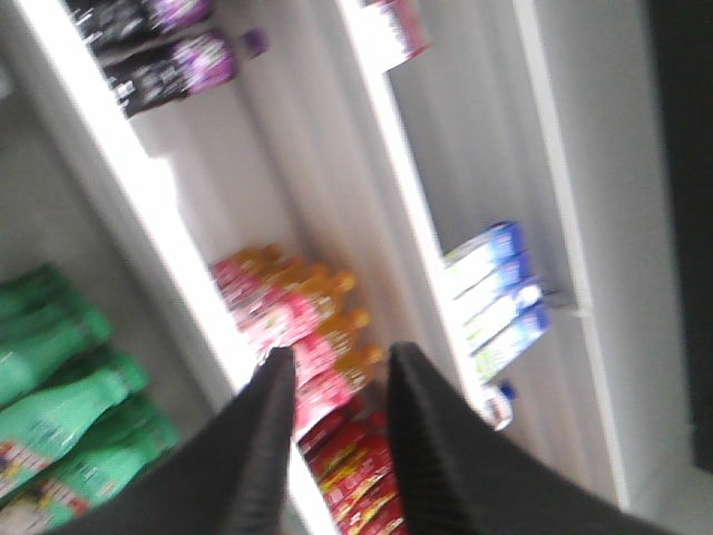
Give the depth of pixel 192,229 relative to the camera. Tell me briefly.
Pixel 192,229 sits 90.4 cm from the camera.
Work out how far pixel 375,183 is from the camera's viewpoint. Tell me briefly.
In camera coordinates, pixel 375,183 has a depth of 69.9 cm.
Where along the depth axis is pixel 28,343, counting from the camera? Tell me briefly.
Pixel 28,343 lies at roughly 56.6 cm from the camera.
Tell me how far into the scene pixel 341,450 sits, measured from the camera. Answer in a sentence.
Seen from the camera, pixel 341,450 lies at a depth of 91.8 cm.
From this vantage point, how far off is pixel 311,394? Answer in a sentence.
From the look of it, pixel 311,394 is 76.0 cm from the camera.
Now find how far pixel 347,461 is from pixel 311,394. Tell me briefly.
From pixel 311,394 to pixel 347,461 it is 19.7 cm.
